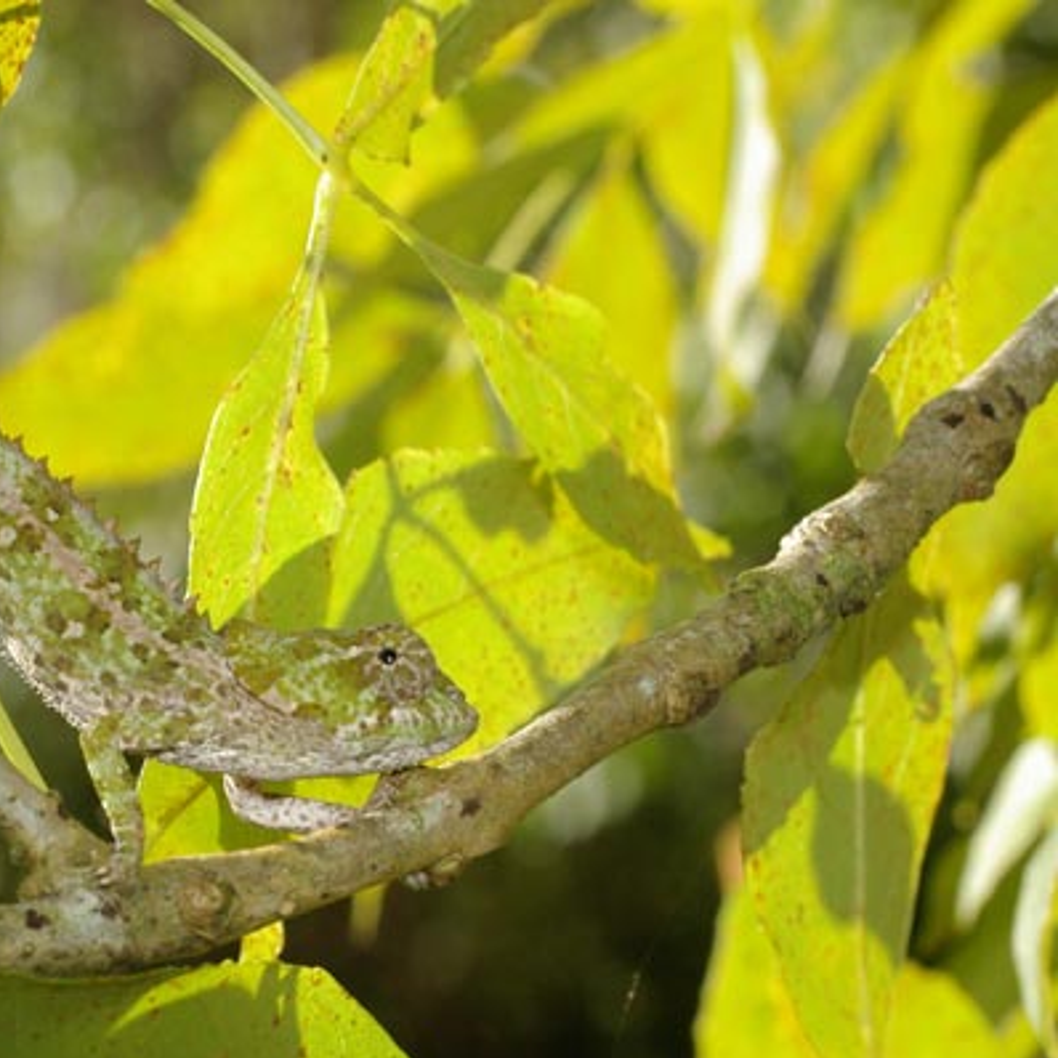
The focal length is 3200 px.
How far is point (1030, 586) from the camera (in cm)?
59.8
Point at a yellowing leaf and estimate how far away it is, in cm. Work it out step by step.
Pixel: (267, 477)
Edge pixels: (243, 612), (301, 275)
Size in pixels = √((301 − 243)² + (612 − 275)²) = 342 px
True size ≈ 5.1 cm
Depth = focal length × true size / size in pixels = 3200 × 5.1 / 342 = 47.7 cm
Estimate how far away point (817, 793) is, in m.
0.494
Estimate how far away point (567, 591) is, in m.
0.506
